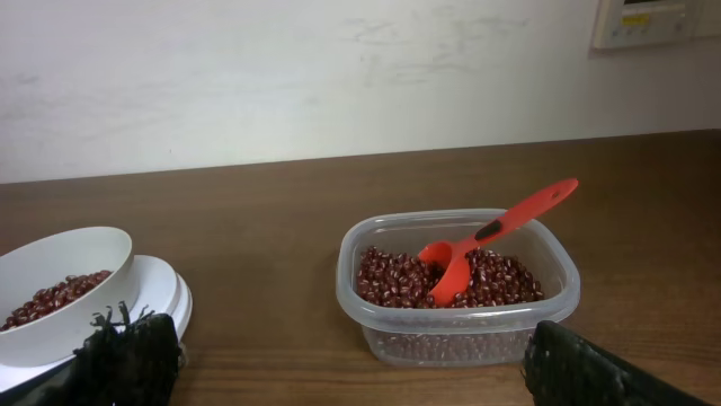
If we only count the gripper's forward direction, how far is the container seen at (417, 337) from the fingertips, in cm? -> roughly 11.0 cm
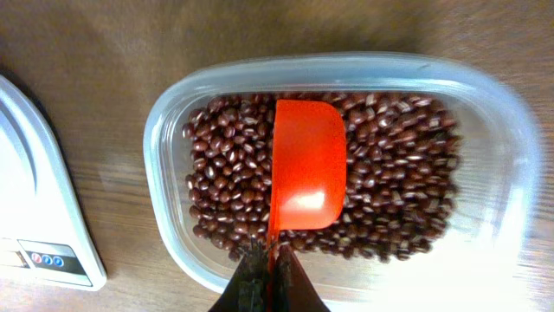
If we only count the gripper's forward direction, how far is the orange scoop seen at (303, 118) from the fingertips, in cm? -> roughly 3.3 cm
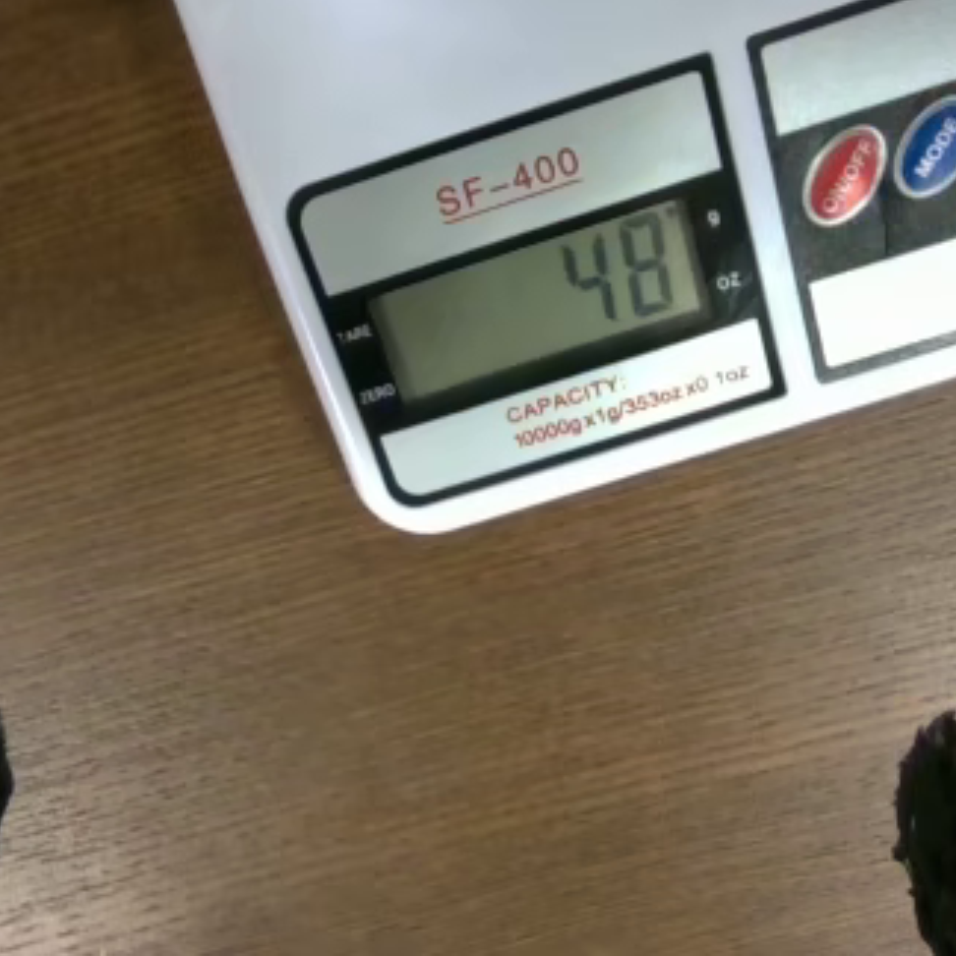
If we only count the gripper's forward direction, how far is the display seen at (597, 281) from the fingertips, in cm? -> roughly 7.7 cm
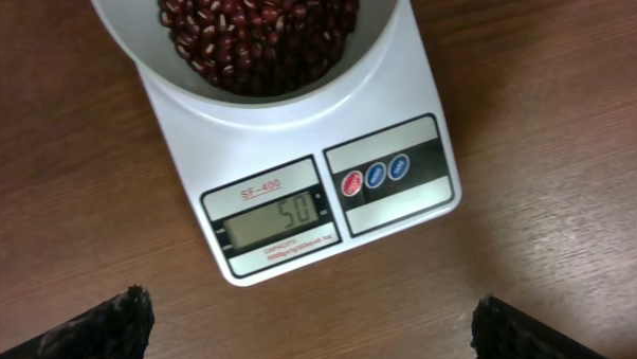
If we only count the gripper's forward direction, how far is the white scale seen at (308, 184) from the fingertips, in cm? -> roughly 10.9 cm
